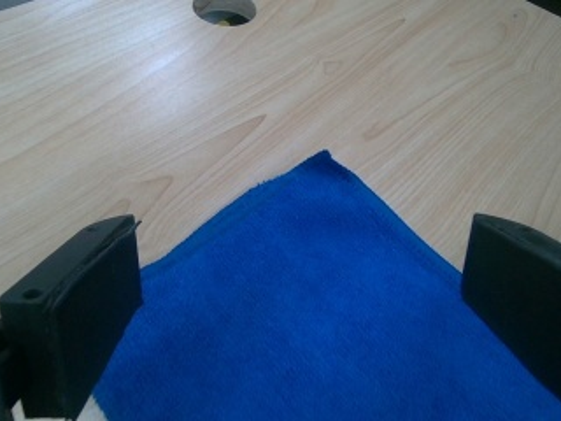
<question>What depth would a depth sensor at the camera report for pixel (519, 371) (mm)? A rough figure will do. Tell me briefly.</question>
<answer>Maybe 171 mm.</answer>
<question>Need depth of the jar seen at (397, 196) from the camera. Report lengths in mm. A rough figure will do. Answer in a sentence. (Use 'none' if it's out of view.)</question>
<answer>none</answer>
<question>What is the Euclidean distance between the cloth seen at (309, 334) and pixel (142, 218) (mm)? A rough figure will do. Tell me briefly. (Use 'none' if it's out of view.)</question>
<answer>Somewhere around 96 mm.</answer>
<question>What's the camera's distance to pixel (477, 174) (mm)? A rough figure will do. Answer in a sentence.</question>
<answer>Pixel (477, 174) sits about 236 mm away.</answer>
